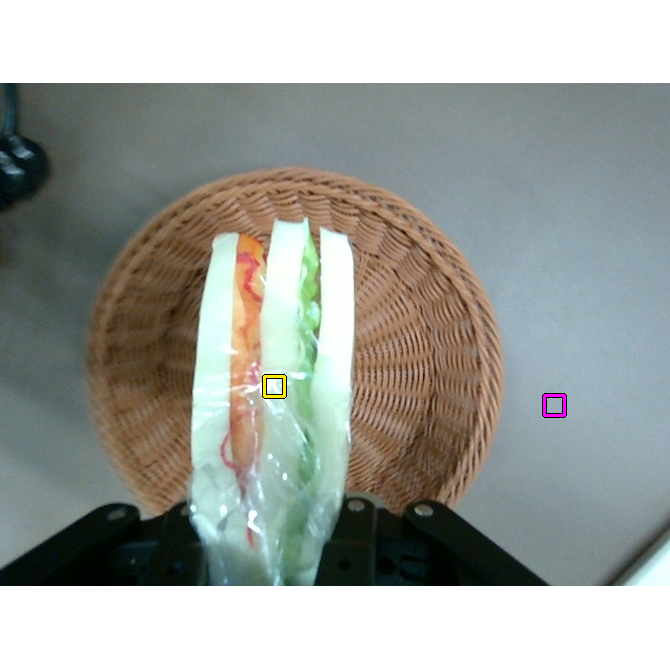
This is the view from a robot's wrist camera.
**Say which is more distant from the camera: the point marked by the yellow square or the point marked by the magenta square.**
The point marked by the magenta square is further away.

